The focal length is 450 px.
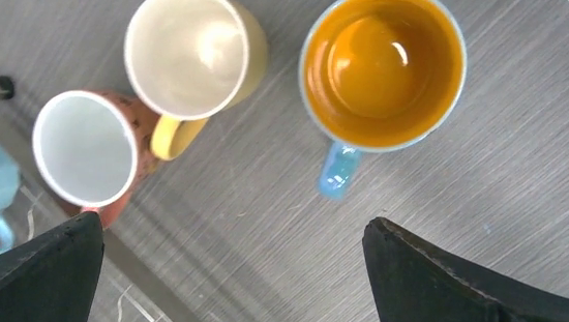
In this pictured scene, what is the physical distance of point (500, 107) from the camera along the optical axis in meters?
0.343

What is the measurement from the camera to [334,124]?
0.841 feet

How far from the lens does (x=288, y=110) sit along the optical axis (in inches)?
14.65

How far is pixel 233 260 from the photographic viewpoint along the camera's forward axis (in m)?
0.410

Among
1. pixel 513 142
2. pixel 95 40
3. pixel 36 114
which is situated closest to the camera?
pixel 513 142

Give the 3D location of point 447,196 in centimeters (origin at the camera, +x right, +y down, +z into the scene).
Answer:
(12.7, 2.8, 36.4)

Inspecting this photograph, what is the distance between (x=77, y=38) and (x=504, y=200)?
384mm

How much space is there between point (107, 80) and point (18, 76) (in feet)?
0.323

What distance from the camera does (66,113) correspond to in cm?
30.4

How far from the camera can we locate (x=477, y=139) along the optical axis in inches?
13.82

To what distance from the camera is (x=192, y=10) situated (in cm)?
29.5

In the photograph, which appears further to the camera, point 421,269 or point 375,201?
point 375,201

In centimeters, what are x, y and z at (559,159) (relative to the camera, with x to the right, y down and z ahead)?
(19.8, 0.0, 34.3)

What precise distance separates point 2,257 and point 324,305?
1.114 ft

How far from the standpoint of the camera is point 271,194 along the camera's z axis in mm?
390

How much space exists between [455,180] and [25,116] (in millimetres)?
397

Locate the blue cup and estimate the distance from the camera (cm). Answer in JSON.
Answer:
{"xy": [382, 62], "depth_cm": 33.6}

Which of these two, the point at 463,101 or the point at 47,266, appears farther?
the point at 463,101
